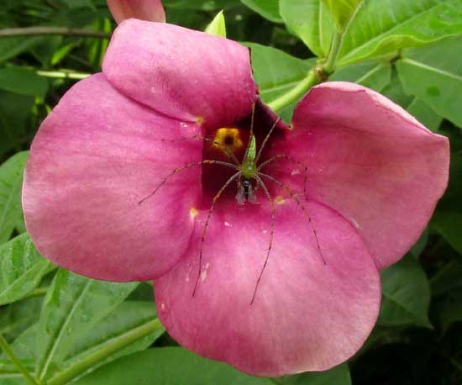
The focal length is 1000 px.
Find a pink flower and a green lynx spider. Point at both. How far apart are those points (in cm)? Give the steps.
Pink flower: at (170, 221), depth: about 17.2 cm
Green lynx spider: at (246, 187), depth: about 18.6 cm
Offset in the image plane: about 1.4 cm
Depth offset = 18.6 - 17.2 = 1.4 cm
Straight-line distance = sqrt(offset in the image plane^2 + depth offset^2) = sqrt(1.4^2 + 1.4^2) = 2.0 cm
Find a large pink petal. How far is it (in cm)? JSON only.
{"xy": [284, 297], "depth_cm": 16.6}
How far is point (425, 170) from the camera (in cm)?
17.1
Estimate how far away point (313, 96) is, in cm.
17.2
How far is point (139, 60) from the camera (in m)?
0.17
